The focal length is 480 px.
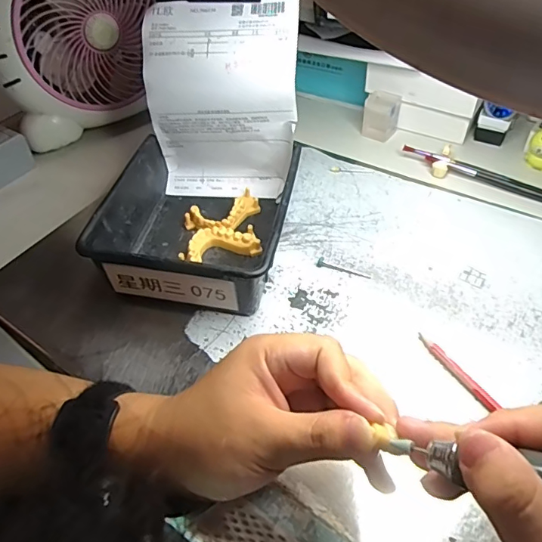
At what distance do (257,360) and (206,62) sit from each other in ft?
0.97

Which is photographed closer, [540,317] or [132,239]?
[540,317]

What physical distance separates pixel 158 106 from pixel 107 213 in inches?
5.03

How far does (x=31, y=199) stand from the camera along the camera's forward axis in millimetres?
567

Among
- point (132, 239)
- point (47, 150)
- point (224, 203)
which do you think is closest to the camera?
point (132, 239)

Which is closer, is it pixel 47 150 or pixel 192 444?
pixel 192 444

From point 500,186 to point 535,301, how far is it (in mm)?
150

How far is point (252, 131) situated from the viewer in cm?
46.1

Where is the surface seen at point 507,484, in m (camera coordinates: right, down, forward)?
(0.082, 0.073, 0.181)

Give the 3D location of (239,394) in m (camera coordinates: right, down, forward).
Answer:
(-0.017, 0.063, 0.258)

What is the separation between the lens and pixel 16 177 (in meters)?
0.55

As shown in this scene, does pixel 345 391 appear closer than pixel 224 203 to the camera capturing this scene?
Yes

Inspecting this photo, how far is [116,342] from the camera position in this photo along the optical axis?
0.40 m

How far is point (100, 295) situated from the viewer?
0.42 meters

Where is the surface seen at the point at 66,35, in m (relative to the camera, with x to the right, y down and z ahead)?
(-0.244, -0.280, 0.525)

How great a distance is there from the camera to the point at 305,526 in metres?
0.30

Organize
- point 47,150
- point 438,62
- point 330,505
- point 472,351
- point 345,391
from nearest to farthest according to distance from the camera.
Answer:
1. point 438,62
2. point 345,391
3. point 330,505
4. point 472,351
5. point 47,150

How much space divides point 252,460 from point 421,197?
35.4 centimetres

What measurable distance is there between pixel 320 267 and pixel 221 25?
24.3 cm

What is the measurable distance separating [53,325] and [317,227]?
26.2 cm

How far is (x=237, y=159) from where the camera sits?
1.612 ft

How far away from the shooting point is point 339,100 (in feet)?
2.17

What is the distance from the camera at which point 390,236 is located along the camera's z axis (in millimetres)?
468
